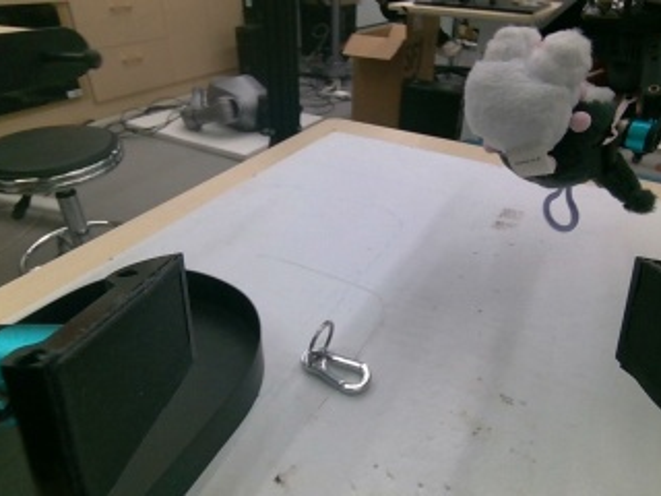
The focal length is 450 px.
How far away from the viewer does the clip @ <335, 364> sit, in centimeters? 29.7
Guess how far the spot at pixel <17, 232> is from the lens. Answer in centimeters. 162.5
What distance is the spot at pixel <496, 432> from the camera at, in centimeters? 25.5
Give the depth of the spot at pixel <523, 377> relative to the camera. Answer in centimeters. 28.9
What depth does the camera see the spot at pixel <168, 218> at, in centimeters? 49.4
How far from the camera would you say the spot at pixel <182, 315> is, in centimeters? 8.9
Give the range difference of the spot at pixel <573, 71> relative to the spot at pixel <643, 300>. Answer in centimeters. 9.3
